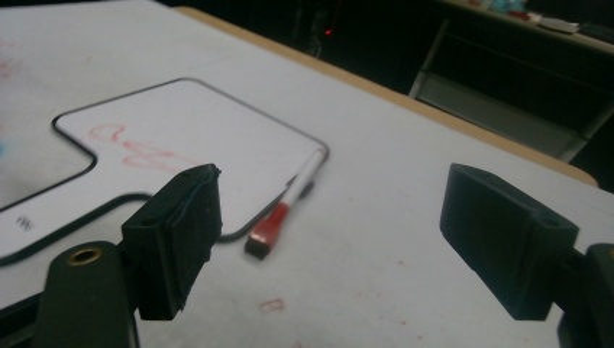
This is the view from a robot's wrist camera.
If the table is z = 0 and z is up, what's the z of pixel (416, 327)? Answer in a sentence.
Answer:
Its height is 0.000 metres.
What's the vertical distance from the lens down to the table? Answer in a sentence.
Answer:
The camera is at 0.177 metres.
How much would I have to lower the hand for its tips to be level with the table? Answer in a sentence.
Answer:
The tips are 0.104 metres up.
